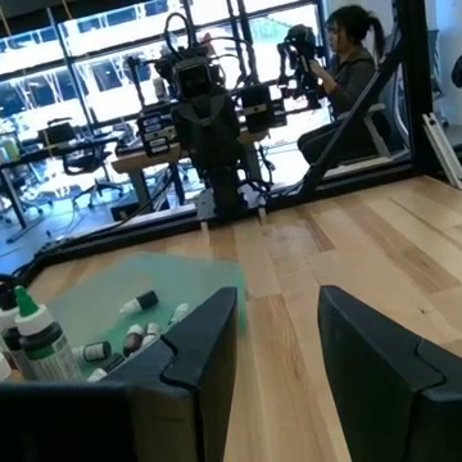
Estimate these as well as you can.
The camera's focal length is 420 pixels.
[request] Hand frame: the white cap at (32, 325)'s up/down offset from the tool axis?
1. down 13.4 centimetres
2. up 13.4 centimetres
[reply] 1.
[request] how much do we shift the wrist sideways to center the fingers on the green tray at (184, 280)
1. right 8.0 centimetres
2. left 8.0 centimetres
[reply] 2.
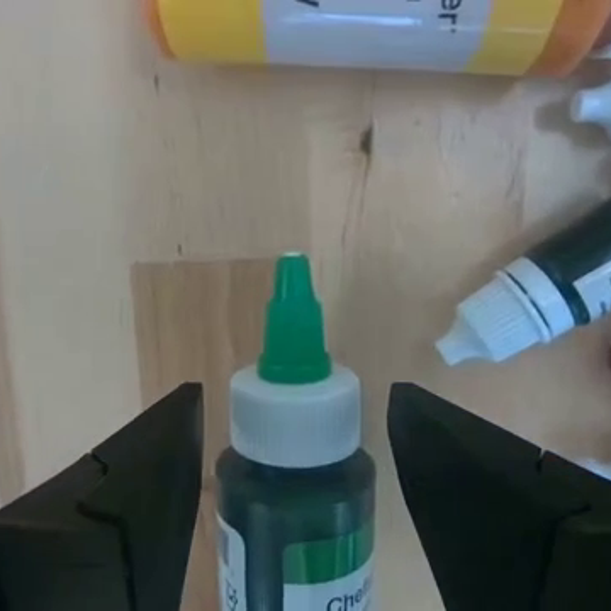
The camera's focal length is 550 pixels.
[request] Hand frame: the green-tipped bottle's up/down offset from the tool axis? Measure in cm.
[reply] down 1.0 centimetres
